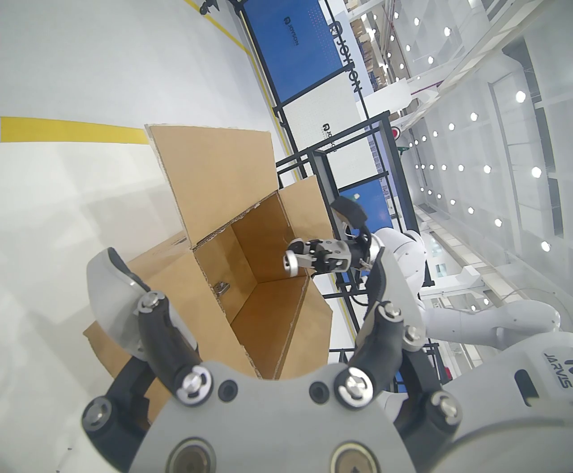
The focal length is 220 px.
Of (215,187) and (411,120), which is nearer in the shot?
(215,187)

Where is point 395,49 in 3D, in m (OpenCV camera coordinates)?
(2.516, -3.954, 4.159)

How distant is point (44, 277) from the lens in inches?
9.07

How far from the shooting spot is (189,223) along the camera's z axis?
217 millimetres

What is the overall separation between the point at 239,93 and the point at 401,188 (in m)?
2.15

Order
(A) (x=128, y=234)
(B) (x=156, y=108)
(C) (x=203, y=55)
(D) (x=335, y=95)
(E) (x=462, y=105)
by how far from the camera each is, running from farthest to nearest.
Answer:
(E) (x=462, y=105), (D) (x=335, y=95), (C) (x=203, y=55), (B) (x=156, y=108), (A) (x=128, y=234)

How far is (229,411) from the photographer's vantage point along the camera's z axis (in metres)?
0.05

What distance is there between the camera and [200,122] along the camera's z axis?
5.247 ft

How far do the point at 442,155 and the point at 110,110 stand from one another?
6.44 m

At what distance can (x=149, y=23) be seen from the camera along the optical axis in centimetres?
136.1

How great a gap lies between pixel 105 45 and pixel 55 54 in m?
0.33

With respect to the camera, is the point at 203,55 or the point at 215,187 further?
the point at 203,55

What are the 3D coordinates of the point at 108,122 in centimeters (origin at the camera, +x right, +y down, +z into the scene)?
(-79.8, -56.4, 98.0)

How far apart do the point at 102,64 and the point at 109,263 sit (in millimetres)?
1545

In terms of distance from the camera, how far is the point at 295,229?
1.639ft

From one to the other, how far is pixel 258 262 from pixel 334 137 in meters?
0.69

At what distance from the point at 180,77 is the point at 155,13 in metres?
0.52

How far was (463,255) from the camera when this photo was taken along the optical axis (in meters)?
4.71

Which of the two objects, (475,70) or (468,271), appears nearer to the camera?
(475,70)

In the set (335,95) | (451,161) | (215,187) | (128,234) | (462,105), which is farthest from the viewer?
(451,161)

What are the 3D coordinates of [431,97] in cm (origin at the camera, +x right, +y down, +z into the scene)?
(307.9, -278.7, 394.8)

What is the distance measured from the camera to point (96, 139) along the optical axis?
3.004ft

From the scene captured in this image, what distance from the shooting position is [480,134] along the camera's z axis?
389.4cm
